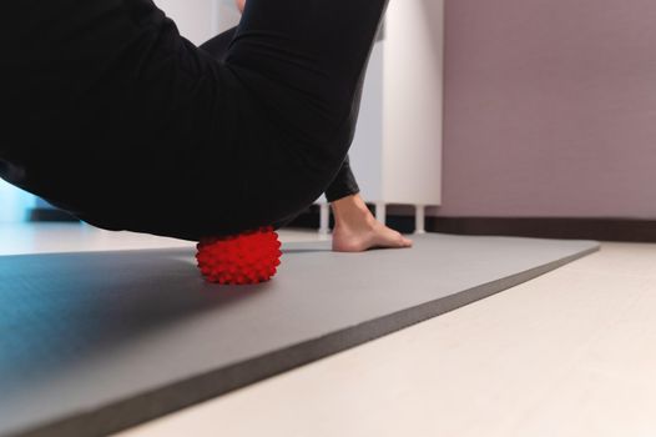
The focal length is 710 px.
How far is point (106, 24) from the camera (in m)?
0.590
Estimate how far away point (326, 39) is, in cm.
66.1
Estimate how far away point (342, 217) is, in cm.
112.8
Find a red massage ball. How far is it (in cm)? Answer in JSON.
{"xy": [240, 257], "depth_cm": 77.9}
